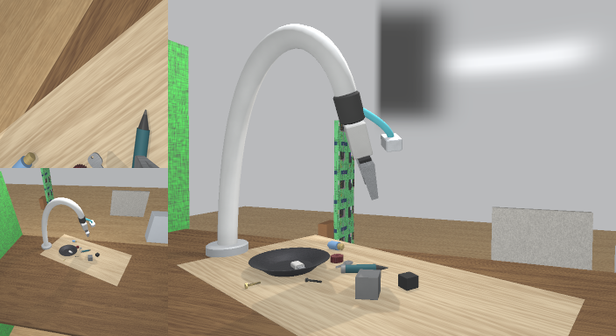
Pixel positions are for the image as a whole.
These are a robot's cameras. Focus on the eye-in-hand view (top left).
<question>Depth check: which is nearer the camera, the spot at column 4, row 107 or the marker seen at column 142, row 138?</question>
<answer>the marker seen at column 142, row 138</answer>
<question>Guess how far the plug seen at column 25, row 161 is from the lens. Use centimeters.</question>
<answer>24.9 cm</answer>
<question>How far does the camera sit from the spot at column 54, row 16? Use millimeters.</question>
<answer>1121 mm</answer>
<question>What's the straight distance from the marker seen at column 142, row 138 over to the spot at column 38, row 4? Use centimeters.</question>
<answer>120.4 cm</answer>
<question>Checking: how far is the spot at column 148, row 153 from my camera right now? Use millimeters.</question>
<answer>218 mm</answer>
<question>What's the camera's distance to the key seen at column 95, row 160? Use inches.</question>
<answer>9.2 in</answer>
